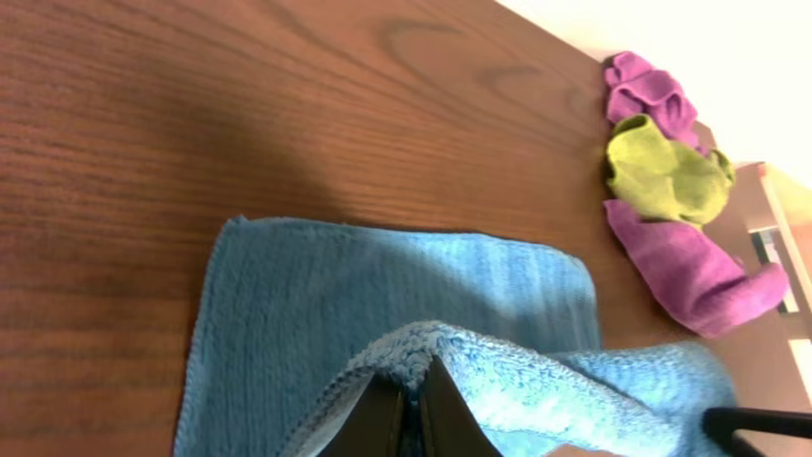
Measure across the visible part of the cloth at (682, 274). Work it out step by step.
Physical span ≈ 8.8 cm
Edge pixels: (667, 311), (701, 233)
Span in the image = √((701 − 667)² + (311 − 233)²) = 85 px
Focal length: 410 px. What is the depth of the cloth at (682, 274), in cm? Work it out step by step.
Depth = focal length × physical span / span in the image = 410 × 8.8 / 85 = 42.4 cm
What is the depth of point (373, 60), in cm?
27.6
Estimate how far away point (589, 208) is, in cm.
40.2
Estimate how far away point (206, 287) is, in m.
0.173
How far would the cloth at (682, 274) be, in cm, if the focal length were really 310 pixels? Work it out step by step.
Depth = focal length × physical span / span in the image = 310 × 8.8 / 85 = 32.1 cm
